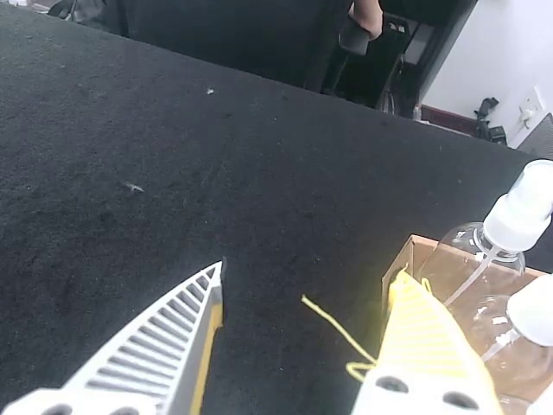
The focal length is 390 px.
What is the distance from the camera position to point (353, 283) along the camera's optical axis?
10.88 inches

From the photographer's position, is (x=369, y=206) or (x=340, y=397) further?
(x=369, y=206)

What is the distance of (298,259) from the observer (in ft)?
0.92

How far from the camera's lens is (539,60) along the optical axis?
5.341 feet

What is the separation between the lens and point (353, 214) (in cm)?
31.7

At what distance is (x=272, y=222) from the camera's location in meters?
0.30

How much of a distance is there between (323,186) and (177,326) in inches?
10.18

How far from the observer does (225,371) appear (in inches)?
8.86

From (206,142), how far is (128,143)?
6.4 centimetres

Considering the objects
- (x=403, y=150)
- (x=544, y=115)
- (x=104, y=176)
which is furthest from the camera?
(x=544, y=115)

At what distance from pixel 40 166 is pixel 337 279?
23.4cm

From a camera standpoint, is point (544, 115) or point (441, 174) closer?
point (441, 174)

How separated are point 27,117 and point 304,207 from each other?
24.0cm

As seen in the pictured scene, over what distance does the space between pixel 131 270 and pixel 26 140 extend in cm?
14.8

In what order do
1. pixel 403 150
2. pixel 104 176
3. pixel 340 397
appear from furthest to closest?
1. pixel 403 150
2. pixel 104 176
3. pixel 340 397

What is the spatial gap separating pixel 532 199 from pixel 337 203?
0.16 metres

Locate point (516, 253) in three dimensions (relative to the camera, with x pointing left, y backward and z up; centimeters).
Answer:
(-11.8, -18.7, -2.4)

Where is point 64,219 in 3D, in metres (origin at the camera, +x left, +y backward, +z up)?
(0.138, -0.269, -0.011)

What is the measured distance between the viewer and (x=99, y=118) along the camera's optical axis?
33.9 centimetres

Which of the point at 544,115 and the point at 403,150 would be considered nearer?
the point at 403,150

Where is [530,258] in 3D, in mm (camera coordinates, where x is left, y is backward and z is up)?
(-220, -329, -46)

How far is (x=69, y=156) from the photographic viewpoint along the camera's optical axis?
0.31 meters

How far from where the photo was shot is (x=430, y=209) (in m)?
0.34
